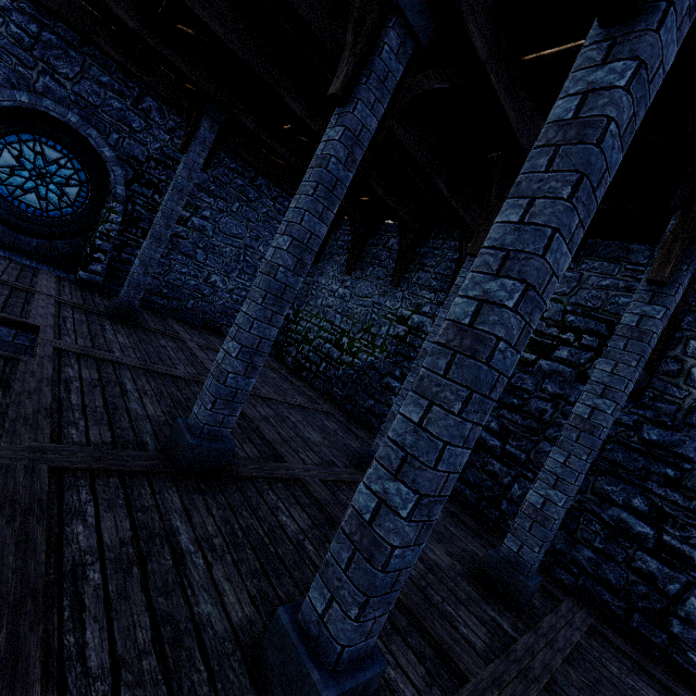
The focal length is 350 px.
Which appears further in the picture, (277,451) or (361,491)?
(277,451)

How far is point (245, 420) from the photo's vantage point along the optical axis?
5832 millimetres

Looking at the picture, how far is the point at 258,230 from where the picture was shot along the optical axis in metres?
12.3

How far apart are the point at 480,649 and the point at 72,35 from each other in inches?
535

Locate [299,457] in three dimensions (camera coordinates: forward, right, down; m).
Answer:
(5.41, -0.75, 1.70)

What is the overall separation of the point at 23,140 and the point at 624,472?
15.0 meters

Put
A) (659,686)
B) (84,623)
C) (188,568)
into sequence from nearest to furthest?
(84,623), (188,568), (659,686)

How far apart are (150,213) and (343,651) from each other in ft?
37.9

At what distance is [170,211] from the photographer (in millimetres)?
8086

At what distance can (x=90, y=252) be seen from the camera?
948cm

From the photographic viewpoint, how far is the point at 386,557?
1837 millimetres

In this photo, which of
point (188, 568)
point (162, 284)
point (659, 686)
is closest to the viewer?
point (188, 568)

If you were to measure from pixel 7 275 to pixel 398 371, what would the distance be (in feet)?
29.4

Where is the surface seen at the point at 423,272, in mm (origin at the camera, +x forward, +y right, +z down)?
(9883, 2146, -2146)

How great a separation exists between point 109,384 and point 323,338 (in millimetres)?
7682

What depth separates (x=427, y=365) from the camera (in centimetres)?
200

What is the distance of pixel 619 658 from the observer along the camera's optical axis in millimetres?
4117

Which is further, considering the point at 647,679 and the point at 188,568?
the point at 647,679

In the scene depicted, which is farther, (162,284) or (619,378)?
(162,284)

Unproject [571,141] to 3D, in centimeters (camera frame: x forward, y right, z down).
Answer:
(181, 116, -107)

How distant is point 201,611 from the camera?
7.48 feet

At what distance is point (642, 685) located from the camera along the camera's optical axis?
3.80 m

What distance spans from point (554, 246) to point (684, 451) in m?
5.42
